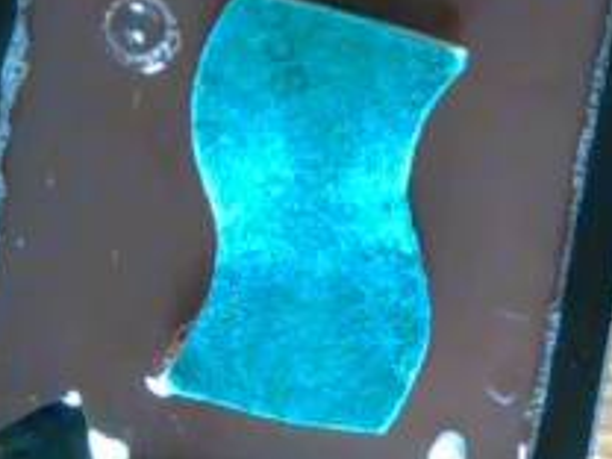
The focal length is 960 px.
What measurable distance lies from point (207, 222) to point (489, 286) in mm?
90

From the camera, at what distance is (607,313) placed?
286 mm

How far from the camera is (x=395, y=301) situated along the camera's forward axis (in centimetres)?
27.9

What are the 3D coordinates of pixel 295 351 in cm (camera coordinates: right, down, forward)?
(-0.2, 3.4, 28.0)

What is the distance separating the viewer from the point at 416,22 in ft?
0.950

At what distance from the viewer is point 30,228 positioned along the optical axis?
0.978 feet

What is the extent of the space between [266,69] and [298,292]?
6.3 centimetres

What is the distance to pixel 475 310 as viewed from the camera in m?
0.305

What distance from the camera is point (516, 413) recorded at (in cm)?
31.1

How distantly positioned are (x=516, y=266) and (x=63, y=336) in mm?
138

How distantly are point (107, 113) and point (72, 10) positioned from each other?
0.031m

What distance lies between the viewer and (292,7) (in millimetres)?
264

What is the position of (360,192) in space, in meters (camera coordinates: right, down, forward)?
(0.016, -0.011, 0.274)

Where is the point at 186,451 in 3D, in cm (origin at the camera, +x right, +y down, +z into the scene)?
(-3.4, 6.6, 31.0)

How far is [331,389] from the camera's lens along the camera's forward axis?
28.1 cm

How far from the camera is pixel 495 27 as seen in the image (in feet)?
0.953

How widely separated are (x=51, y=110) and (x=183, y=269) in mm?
60

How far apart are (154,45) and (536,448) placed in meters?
0.174

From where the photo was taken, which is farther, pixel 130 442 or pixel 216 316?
pixel 130 442
